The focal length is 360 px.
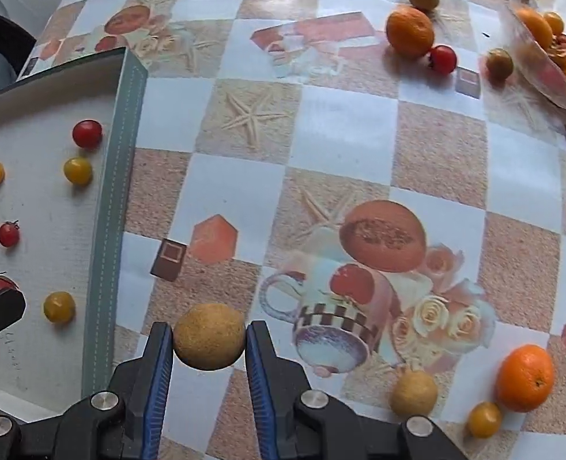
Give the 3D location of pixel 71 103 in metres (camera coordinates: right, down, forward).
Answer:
(-0.183, -0.117, 0.261)

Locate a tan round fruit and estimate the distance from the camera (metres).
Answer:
[209, 336], 0.111 metres

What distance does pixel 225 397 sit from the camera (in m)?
0.196

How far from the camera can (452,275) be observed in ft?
0.639

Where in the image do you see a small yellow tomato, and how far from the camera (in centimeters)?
(483, 419), 15.9 centimeters

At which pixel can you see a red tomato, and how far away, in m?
[443, 59], 0.208 m

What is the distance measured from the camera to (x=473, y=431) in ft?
0.528

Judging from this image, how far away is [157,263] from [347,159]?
0.140m

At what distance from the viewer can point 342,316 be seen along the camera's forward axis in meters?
0.198

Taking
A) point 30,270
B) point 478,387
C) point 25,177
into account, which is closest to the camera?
point 478,387

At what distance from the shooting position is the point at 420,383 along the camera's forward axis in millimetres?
165

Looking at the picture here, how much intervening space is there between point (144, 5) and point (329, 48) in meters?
0.194

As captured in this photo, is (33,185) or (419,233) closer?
(419,233)

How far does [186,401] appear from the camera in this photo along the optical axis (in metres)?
0.198

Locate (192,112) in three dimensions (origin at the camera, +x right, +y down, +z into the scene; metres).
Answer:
(-0.063, -0.086, 0.243)

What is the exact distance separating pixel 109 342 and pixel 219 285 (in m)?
0.086

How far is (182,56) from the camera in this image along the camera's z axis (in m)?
0.257

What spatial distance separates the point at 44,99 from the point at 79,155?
0.306 feet

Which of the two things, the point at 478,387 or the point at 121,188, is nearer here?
the point at 478,387

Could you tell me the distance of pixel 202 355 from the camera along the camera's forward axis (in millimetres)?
110
